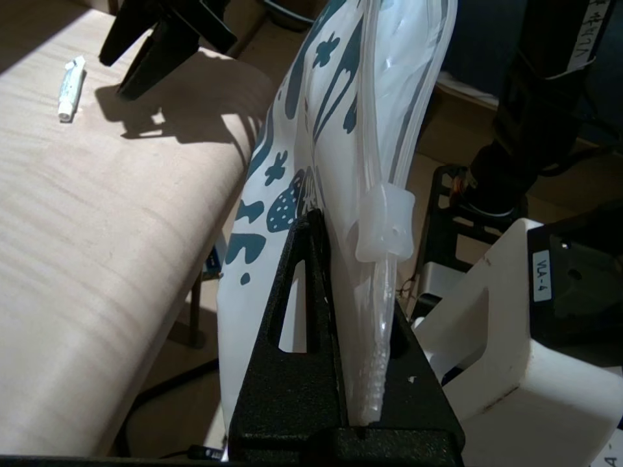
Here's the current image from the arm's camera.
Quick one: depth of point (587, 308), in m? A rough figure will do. Point (587, 308) sits about 0.26 m away.
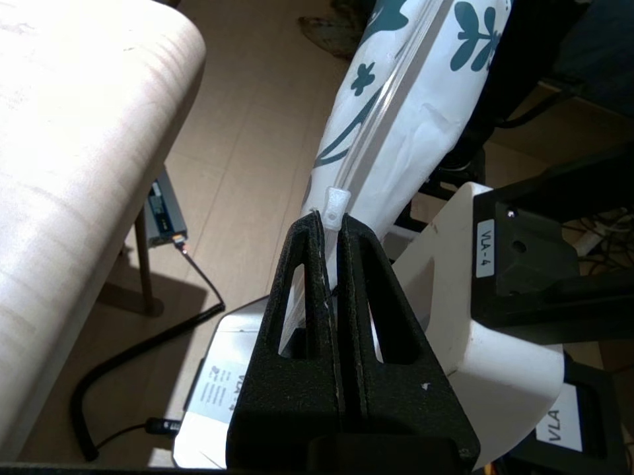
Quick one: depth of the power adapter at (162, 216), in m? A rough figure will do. The power adapter at (162, 216) sits about 1.00 m away.
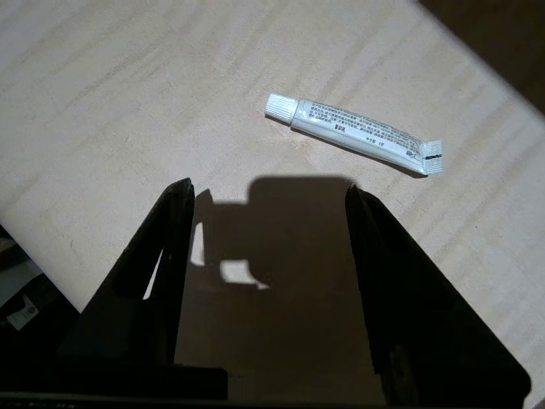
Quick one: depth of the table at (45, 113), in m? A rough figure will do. The table at (45, 113) sits about 0.16 m away.
